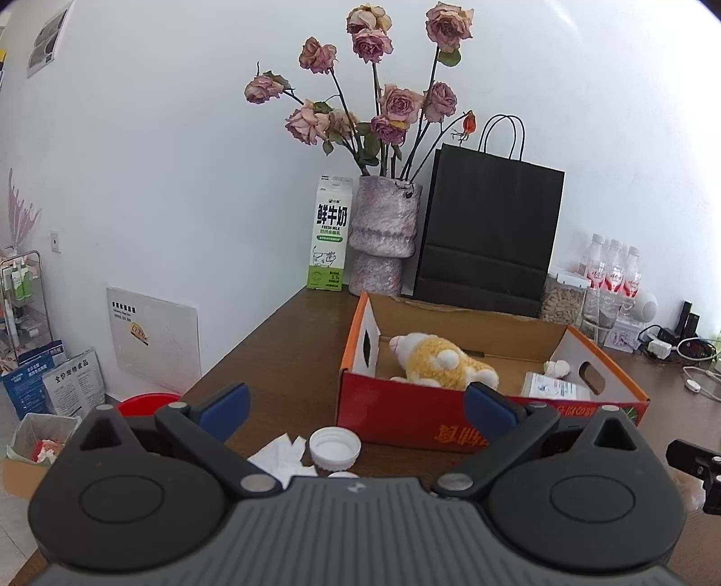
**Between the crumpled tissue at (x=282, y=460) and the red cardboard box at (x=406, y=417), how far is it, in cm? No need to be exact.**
11 cm

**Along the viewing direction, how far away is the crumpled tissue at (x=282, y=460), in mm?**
208 mm

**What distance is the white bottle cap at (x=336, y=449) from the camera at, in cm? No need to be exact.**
25 cm

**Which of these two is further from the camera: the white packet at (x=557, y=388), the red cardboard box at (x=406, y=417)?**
the white packet

